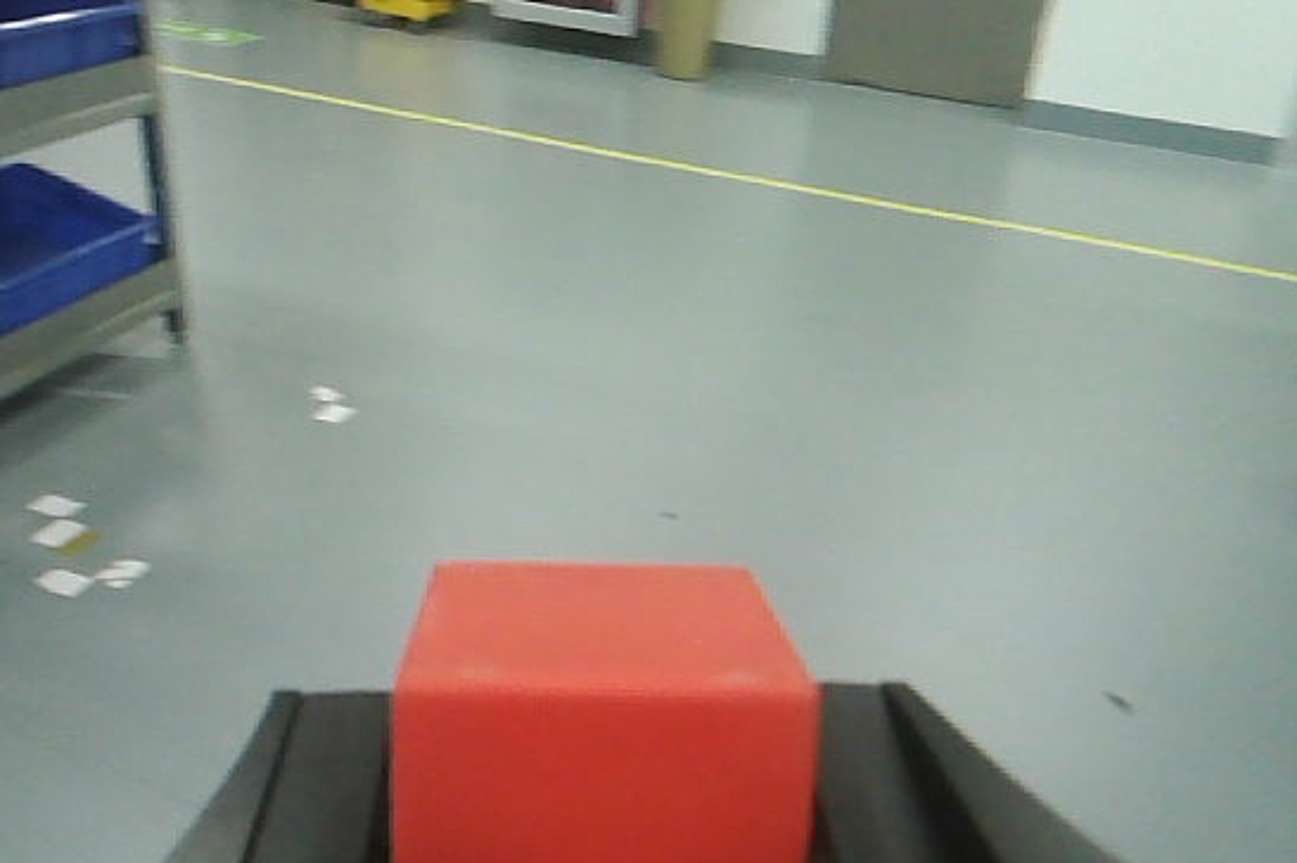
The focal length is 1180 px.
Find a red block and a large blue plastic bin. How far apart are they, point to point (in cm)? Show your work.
Red block: pixel (605, 726), depth: about 8.8 cm
Large blue plastic bin: pixel (5, 245), depth: about 217.8 cm
Gap in the image plane: about 113.7 cm
Depth gap = 217.8 - 8.8 = 209.0 cm
Total distance = sqrt(gap in the image plane^2 + depth gap^2) = sqrt(113.7^2 + 209.0^2) = 237.9 cm
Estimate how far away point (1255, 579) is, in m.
1.981
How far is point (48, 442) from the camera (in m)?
2.053
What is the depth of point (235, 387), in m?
2.237
